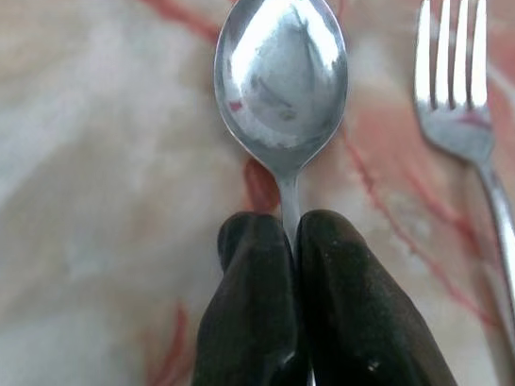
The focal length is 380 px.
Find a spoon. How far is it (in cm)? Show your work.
Position in the image: (281, 69)
Edge pixels: (225, 125), (338, 125)
Size in pixels = 338 - 225 = 113 px
Physical size ≈ 3.3 cm
Distance from the camera = focal length × physical size / size in pixels = 380 × 3.3 / 113 = 11.1 cm
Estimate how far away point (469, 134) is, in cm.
11.8
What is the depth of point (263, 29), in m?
0.106
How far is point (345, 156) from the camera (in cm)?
11.9
